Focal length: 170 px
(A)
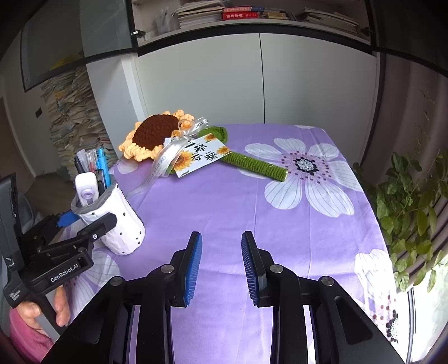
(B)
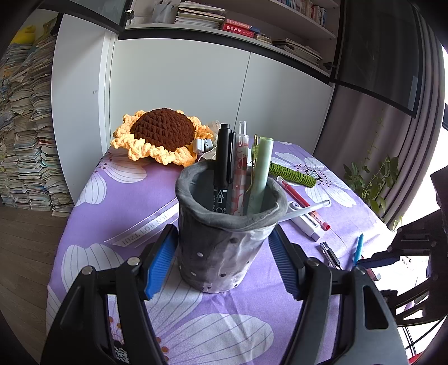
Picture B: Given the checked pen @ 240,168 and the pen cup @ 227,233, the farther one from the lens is the checked pen.
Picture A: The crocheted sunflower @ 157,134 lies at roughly 14.2 inches from the camera.
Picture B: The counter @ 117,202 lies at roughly 7.8 inches from the camera.
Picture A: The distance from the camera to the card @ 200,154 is 12.7 inches.
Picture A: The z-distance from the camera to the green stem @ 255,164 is 11.5 inches.
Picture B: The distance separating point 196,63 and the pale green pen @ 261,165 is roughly 23.0 inches.
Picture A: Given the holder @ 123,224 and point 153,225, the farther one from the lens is point 153,225.
